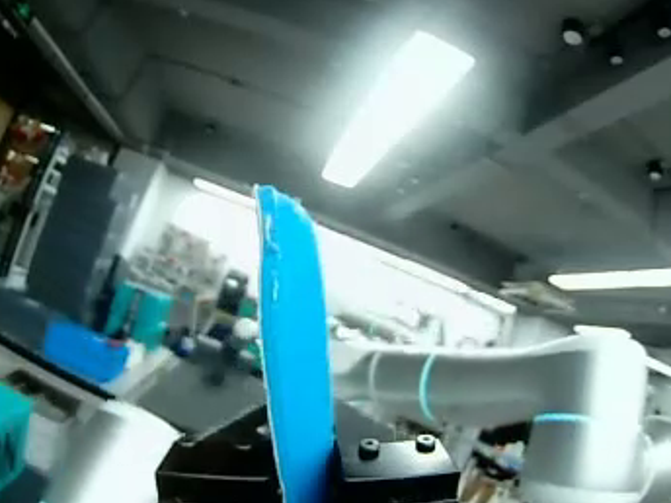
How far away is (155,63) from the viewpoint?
14.552ft

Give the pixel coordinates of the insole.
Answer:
[295, 443]

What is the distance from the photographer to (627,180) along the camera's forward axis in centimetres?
329.7

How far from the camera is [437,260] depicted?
6.32m

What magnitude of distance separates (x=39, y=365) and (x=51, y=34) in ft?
11.55

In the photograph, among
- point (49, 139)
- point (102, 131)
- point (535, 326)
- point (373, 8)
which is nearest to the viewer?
point (373, 8)

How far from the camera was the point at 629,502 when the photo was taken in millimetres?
269

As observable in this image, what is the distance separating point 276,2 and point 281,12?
110 mm

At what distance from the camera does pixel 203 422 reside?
1.28 m

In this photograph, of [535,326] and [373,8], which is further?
[535,326]

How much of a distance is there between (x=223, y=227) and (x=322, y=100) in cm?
305.0

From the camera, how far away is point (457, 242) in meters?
6.39

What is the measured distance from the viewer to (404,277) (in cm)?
633.0

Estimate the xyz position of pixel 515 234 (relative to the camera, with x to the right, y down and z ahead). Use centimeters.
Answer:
(265.8, -25.2, 566.5)

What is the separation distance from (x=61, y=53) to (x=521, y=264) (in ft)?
23.14

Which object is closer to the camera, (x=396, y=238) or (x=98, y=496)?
(x=98, y=496)

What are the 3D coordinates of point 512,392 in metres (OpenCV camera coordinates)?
(0.186, 0.146, 0.384)

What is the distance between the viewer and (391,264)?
633.3cm
